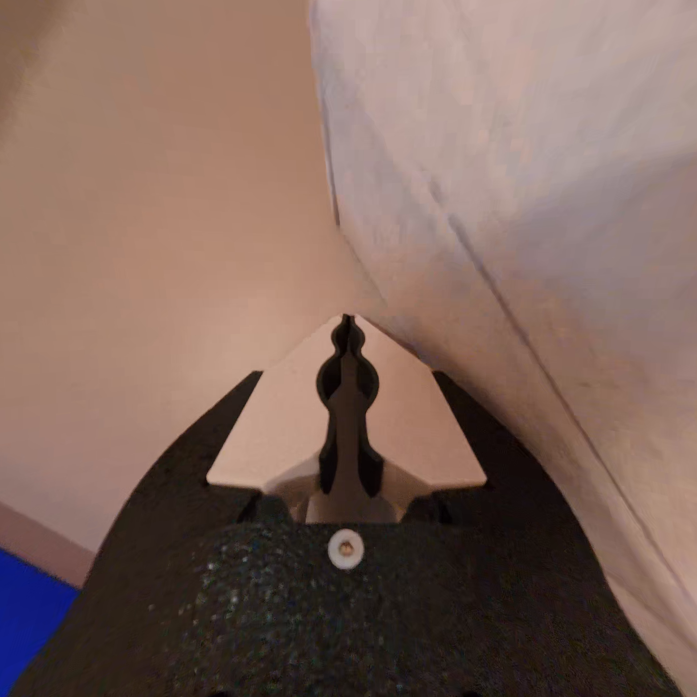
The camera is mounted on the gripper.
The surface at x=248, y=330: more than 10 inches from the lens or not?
Nope
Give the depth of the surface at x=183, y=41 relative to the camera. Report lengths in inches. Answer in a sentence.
Its depth is about 6.0 inches.
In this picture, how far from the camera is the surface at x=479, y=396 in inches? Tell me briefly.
Maybe 3.9 inches.
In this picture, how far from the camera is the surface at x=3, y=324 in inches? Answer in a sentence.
It's about 6.1 inches away.
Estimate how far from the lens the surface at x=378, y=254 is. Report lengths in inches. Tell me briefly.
4.6 inches or so.
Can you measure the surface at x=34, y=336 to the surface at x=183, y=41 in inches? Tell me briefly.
Roughly 6.8 inches in a straight line.
